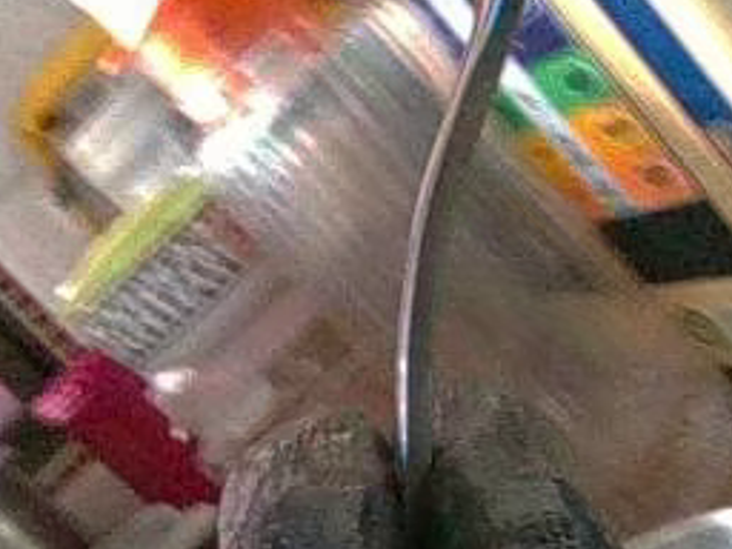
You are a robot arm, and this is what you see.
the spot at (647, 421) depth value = 39.4 centimetres
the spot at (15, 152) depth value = 85.1 centimetres
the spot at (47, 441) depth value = 85.8 centimetres
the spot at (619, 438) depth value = 39.7 centimetres
